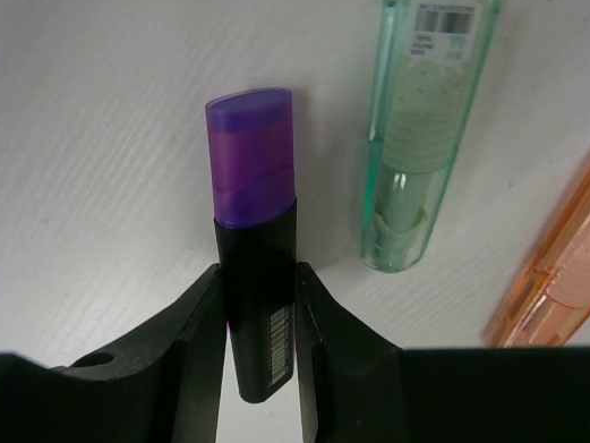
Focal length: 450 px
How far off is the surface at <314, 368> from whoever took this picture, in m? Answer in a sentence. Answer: Measured from the camera, the surface at <314, 368> is 0.071 m away.
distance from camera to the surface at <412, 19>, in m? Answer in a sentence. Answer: The distance from the camera to the surface at <412, 19> is 0.107 m.
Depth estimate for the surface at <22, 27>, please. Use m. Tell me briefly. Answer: The surface at <22, 27> is at a depth of 0.116 m.
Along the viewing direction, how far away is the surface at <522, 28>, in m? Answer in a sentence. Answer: In camera coordinates, the surface at <522, 28> has a depth of 0.118 m.
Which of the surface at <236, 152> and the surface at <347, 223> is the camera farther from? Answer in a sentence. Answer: Comparing the surface at <236, 152> with the surface at <347, 223>, the object at greater depth is the surface at <347, 223>.
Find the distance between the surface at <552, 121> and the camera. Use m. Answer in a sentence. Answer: As far as I can tell, the surface at <552, 121> is 0.130 m from the camera.
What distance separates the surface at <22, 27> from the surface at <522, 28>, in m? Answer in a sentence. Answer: From the surface at <22, 27> to the surface at <522, 28> it is 0.133 m.
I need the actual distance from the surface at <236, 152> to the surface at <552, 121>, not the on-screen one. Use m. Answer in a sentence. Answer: The real-world distance between the surface at <236, 152> and the surface at <552, 121> is approximately 0.091 m.
